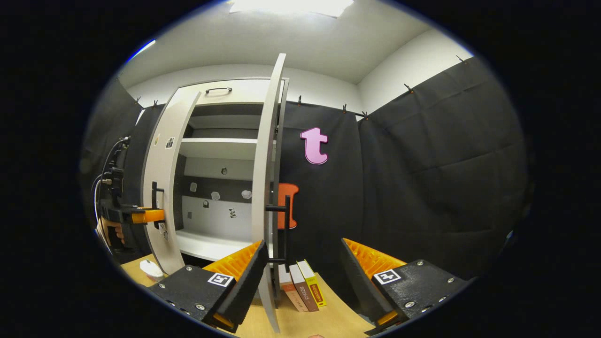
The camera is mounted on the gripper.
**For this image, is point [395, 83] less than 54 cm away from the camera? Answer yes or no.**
no

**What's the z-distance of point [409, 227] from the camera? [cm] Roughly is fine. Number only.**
60

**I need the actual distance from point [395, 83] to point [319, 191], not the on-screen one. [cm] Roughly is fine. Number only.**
153

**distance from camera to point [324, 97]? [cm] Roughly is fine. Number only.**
167

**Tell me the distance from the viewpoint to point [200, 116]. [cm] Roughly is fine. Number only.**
52

